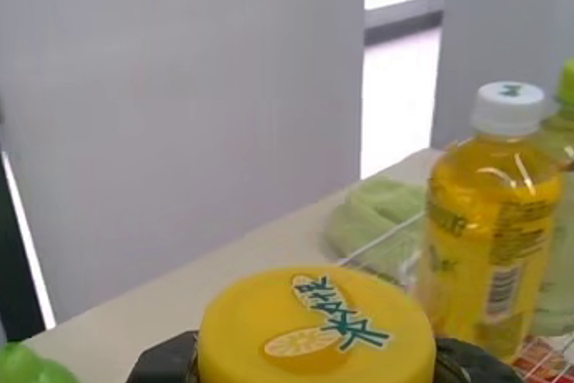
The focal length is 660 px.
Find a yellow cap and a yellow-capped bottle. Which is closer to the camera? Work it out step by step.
Yellow cap: at (316, 360), depth ≈ 8.0 cm
Yellow-capped bottle: at (494, 193), depth ≈ 29.6 cm
Compare the depths: 8.0 < 29.6
Closer: yellow cap
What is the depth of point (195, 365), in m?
0.09
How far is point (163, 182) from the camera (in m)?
0.93
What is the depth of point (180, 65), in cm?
87.5
